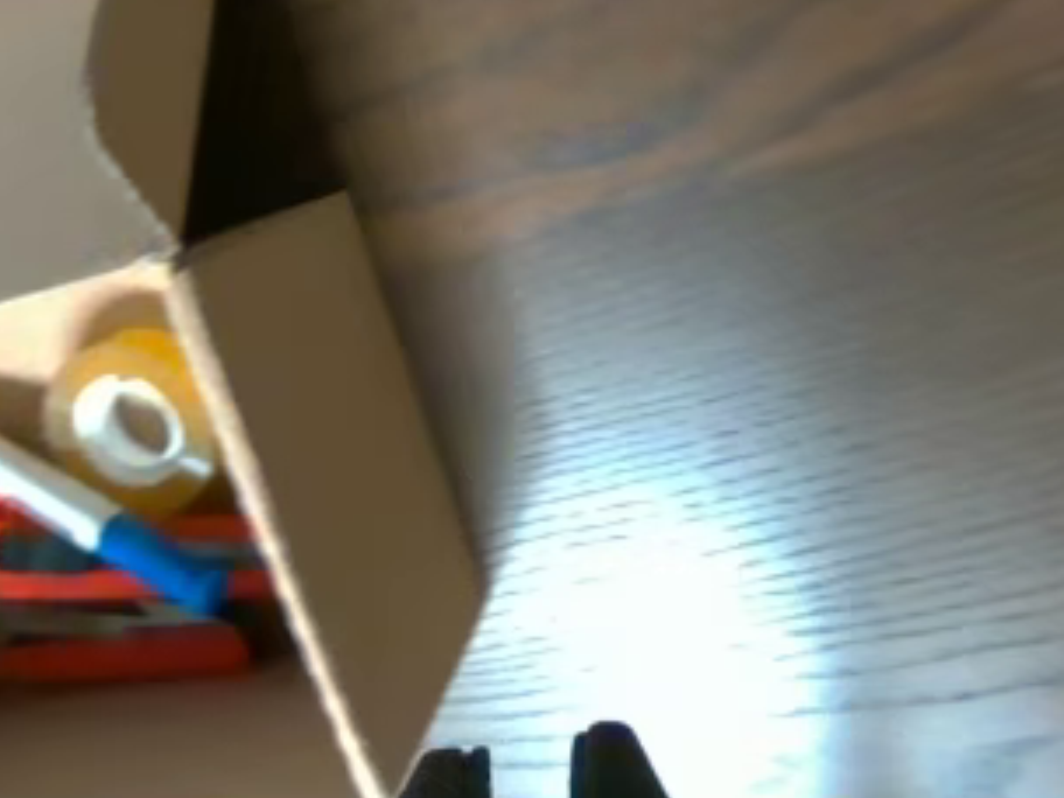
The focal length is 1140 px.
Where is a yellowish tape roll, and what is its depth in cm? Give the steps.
Position in the image: (131, 428)
Endpoints: (94, 347), (163, 515)
Size in the image = √((163 − 94)² + (515 − 347)²) = 182 px
True size ≈ 5.5 cm
Distance = focal length × true size ÷ size in the image = 1140 × 5.5 ÷ 182 = 34.5 cm
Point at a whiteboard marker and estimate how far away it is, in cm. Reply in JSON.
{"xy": [68, 505], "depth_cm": 33.8}
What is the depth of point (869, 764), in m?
0.343
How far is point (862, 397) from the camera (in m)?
0.305
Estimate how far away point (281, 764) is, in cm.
29.4
